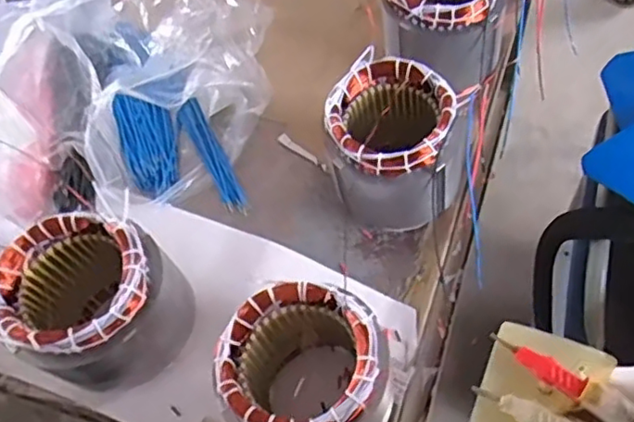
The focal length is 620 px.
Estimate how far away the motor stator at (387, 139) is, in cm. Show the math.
Endpoints: (372, 45), (372, 229)
Actual size ≈ 21.5 cm
Size in pixels = 229 - 45 = 184 px
Distance from the camera = focal length · actual size / size in pixels = 620 · 21.5 / 184 = 72.4 cm
